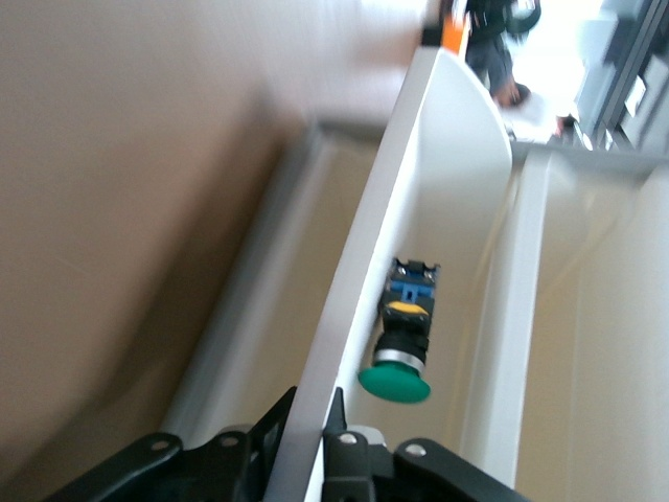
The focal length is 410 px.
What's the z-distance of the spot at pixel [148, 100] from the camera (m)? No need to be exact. 0.14
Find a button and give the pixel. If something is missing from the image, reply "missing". [402, 339]
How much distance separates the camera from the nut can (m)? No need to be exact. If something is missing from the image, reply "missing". missing
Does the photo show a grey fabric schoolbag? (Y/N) N
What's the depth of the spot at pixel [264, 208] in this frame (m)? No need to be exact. 0.25
